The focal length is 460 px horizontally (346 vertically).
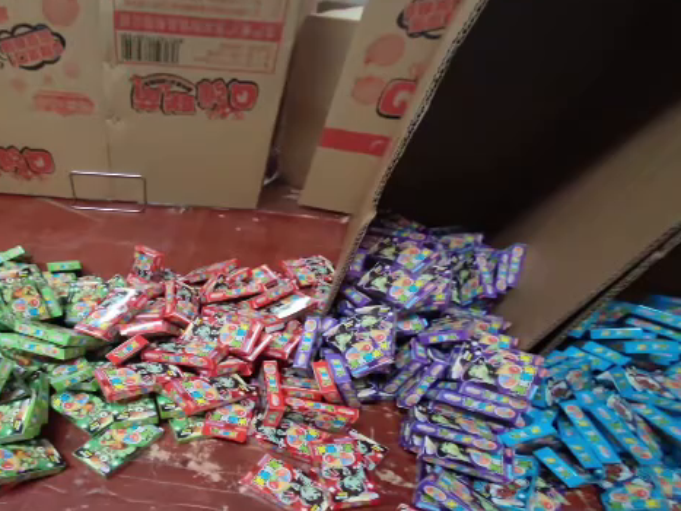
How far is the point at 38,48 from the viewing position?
2.403ft

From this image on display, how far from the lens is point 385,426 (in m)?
0.527

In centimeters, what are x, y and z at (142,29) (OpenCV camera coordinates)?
(-31.0, -44.9, 76.3)

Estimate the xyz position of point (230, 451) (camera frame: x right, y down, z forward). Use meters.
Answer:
(-0.107, 0.267, 0.428)

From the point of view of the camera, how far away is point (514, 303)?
0.697 metres

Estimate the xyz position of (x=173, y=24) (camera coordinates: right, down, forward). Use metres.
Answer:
(-0.263, -0.453, 0.771)

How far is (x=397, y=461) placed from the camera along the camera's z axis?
47.7 cm

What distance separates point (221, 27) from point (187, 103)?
142 mm

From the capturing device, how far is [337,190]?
1036mm

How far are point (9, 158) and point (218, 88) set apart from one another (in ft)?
1.400

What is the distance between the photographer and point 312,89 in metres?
1.012

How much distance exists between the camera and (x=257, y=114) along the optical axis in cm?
89.8

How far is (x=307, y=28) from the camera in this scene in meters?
1.004

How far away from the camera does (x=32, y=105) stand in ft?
2.557
